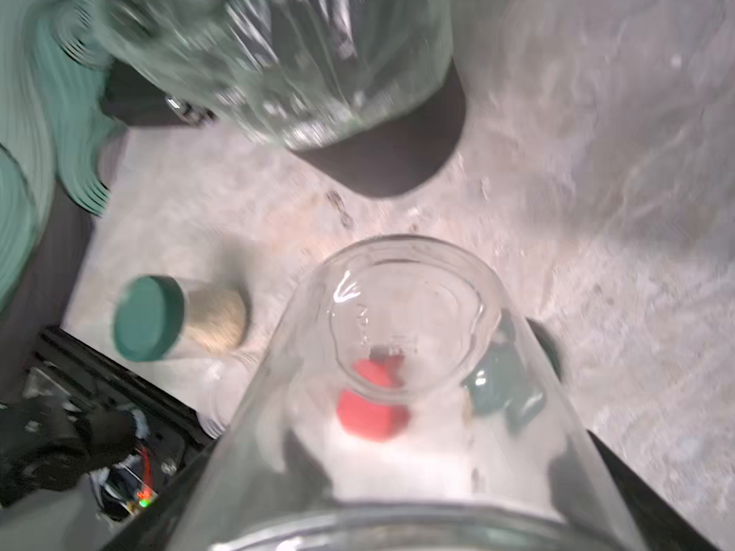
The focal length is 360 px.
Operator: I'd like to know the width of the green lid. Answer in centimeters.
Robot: I'd say 6.7 centimeters.
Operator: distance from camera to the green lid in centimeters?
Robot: 35.4 centimeters or so.
